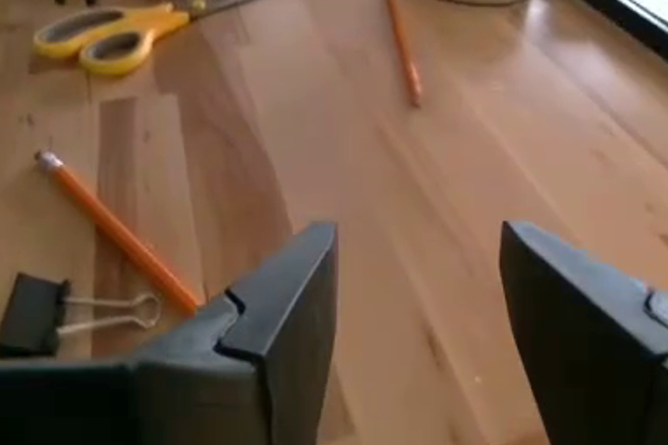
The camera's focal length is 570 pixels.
Only counting the approach direction, the scissors located at (107, 35) are forward of the fingertip plane by 283 millimeters.
From the hand's current position, the scissors located at (107, 35) are to the left.
With the gripper as reference, the orange pencil located at (139, 254) sits to the left.
Counting only the direction the gripper points, the orange pencil located at (139, 254) is ahead of the jaw tips by 116 millimeters.
The up/down offset of the orange pencil located at (139, 254) from the tool axis, in the gripper frame, is 75 millimeters down.
